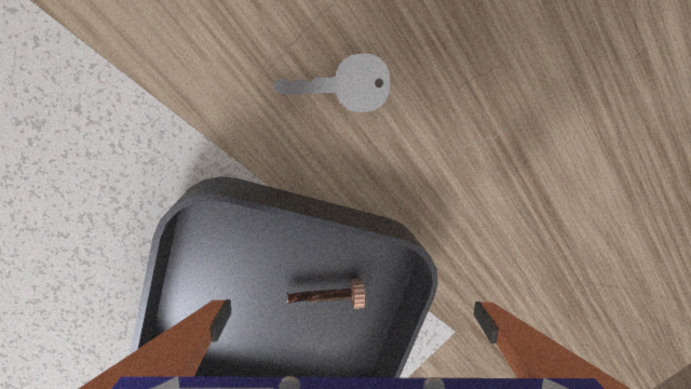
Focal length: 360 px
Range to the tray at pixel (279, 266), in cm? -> 17.8
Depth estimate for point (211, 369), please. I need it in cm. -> 19.0
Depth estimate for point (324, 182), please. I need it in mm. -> 172
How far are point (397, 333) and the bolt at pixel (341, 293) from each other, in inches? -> 1.5
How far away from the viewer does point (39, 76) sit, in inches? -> 5.6
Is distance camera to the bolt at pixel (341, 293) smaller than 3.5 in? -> no
